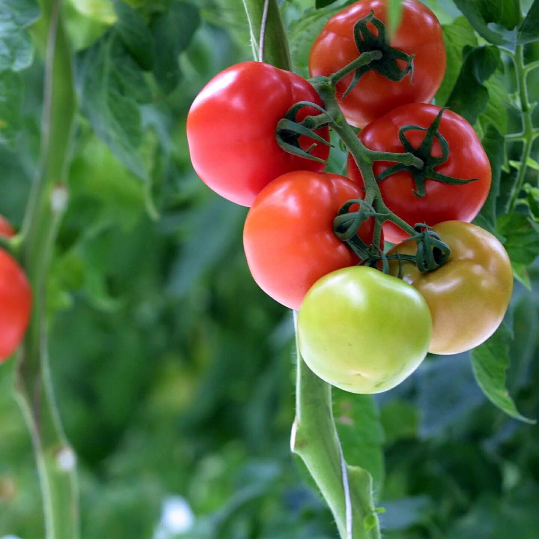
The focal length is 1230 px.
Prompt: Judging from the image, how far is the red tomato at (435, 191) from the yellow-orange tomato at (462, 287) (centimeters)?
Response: 5.2 centimeters

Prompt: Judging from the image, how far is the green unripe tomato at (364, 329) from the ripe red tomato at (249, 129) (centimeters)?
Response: 12.1 centimeters

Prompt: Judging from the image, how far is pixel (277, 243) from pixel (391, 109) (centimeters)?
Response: 10.5 centimeters

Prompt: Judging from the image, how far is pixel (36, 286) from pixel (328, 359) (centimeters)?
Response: 38.1 centimeters

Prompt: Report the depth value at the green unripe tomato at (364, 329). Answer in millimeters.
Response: 544 millimeters

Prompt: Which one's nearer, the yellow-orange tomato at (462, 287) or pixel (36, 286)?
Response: The yellow-orange tomato at (462, 287)

